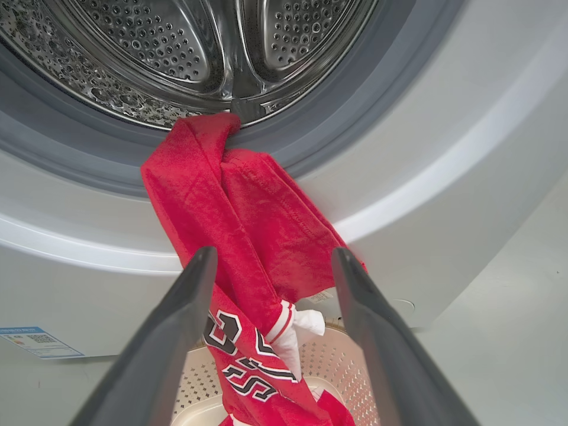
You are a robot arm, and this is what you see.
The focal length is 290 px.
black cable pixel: Not visible
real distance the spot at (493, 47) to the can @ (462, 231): Not in this picture
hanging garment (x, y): (238, 225)
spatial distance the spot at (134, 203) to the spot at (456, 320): 55.6 cm
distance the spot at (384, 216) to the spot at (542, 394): 49.2 cm
